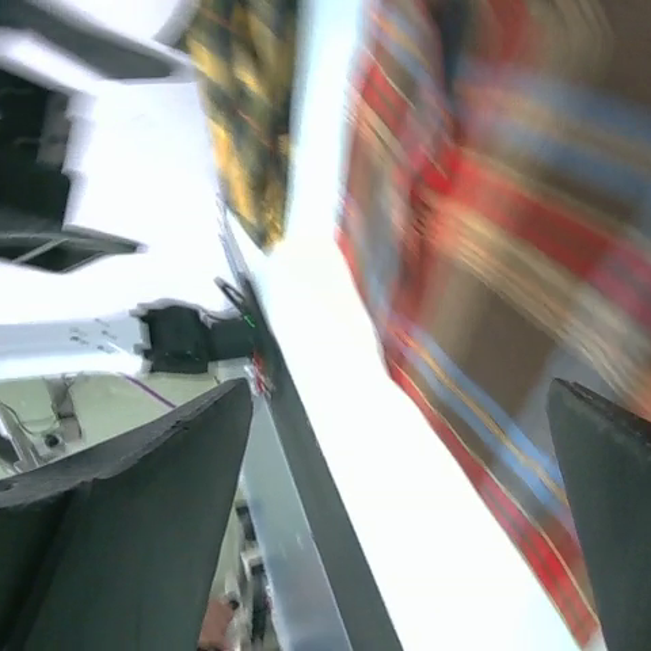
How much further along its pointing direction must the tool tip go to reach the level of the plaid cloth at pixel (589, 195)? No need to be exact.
2 inches
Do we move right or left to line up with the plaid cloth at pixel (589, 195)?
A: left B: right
B
